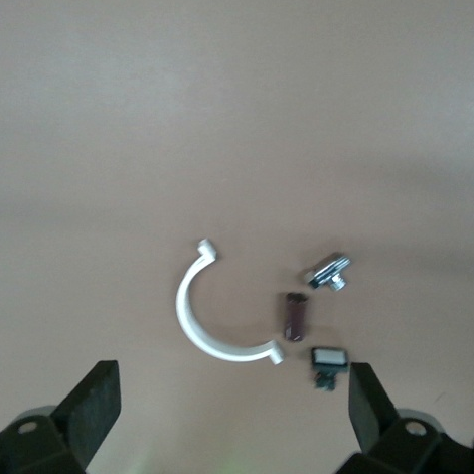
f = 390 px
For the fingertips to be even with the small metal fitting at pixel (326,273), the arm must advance 0.337 metres.
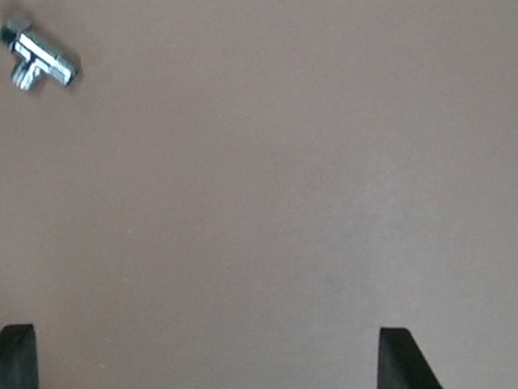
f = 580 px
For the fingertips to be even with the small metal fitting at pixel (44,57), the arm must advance 0.252 metres.
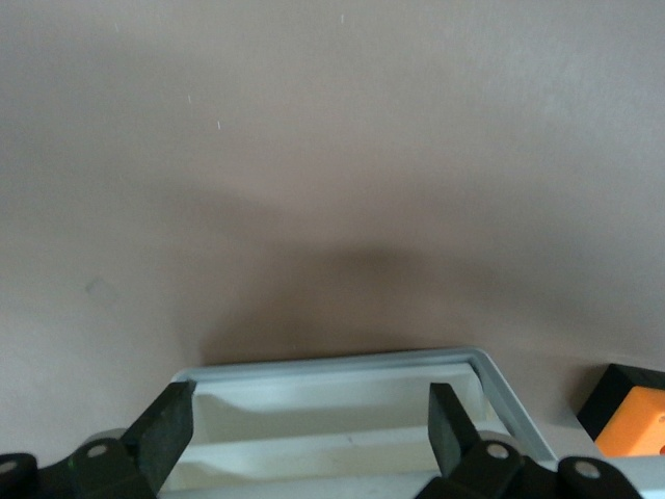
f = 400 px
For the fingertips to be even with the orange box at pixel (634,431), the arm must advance 0.182 metres.
